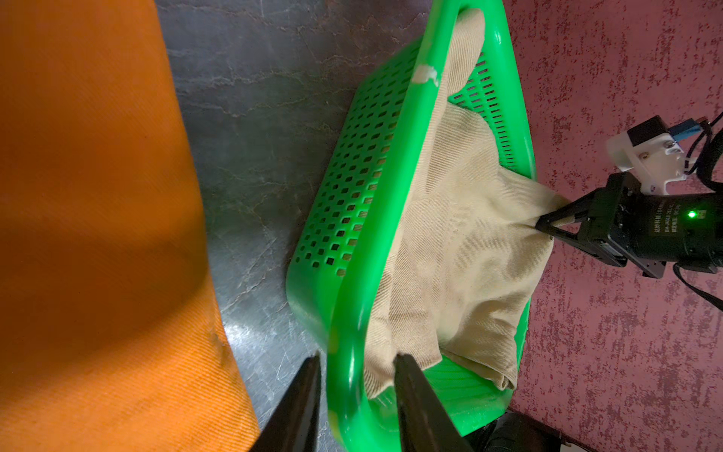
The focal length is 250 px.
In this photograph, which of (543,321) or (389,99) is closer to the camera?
(389,99)

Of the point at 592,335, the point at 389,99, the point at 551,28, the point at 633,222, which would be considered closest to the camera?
the point at 389,99

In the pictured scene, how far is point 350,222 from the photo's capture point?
0.438 feet

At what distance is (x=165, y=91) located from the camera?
0.331 feet

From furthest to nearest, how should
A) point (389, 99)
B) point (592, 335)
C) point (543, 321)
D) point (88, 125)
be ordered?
point (543, 321)
point (592, 335)
point (389, 99)
point (88, 125)

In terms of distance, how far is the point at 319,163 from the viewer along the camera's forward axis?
192mm

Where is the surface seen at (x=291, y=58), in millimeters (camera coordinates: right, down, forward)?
(-45, -103, 168)

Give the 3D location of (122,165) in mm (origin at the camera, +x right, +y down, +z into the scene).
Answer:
(-86, -20, 92)

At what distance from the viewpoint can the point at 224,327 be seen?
0.149 metres

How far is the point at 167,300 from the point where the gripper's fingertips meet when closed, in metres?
0.083

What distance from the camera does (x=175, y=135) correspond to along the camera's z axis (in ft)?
0.345

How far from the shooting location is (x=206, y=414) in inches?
4.68

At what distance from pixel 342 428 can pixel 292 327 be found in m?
0.102

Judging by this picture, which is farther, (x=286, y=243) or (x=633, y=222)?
(x=633, y=222)

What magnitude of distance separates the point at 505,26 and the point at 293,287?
224mm

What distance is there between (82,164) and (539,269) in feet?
1.329

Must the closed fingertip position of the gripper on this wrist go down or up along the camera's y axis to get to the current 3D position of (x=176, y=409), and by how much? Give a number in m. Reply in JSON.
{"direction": "down", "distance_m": 0.025}

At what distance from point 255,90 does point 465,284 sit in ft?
0.983

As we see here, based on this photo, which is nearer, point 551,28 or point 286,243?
point 286,243

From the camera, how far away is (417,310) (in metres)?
0.232

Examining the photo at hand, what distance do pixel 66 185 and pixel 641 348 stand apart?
70.6 cm

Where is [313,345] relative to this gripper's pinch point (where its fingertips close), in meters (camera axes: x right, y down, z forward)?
(-0.036, 0.040, 0.105)

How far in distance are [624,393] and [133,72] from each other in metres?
0.756

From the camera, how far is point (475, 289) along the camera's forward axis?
32.6 centimetres

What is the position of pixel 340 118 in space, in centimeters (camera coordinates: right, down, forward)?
(-1.5, -7.9, 20.4)

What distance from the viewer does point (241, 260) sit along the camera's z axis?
154 millimetres

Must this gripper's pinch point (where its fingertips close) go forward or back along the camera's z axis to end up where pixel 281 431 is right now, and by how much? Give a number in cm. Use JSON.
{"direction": "back", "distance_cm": 3.4}
